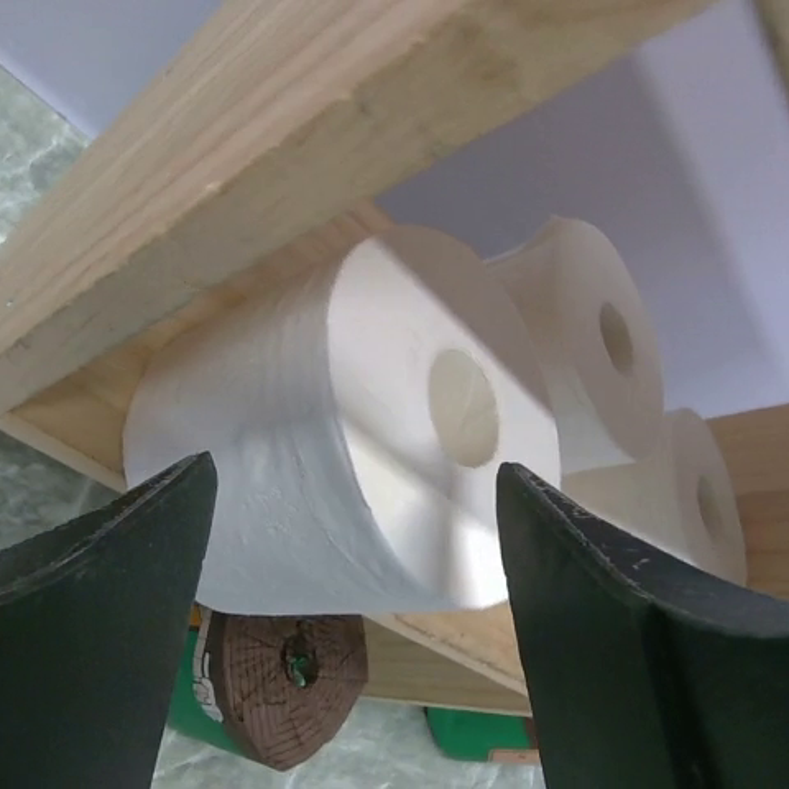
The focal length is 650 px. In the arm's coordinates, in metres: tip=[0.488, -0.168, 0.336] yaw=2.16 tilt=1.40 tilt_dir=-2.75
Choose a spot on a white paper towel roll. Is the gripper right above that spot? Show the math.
White paper towel roll: at (357, 410)
Where the gripper would land: (341, 478)
Error right in the picture ≈ -0.002 m
Error up in the picture ≈ 0.015 m
Picture right, in the arm's axes = (cos(yaw), sin(yaw)) = (cos(2.16), sin(2.16)) = (-0.556, 0.831)
Picture up, in the arm's axes = (-sin(yaw), cos(yaw)) = (-0.831, -0.556)
Move = error right × picture right + error up × picture up = -0.002 × (-0.556, 0.831) + 0.015 × (-0.831, -0.556) = (-0.011, -0.010) m
New position = tip + move = (0.488, -0.168) + (-0.011, -0.010) = (0.477, -0.178) m
Distance to move = √((-0.011)² + (-0.010)²) = 0.015 m
Lined up (within 0.02 m)? 0.015 < 0.02, so yes
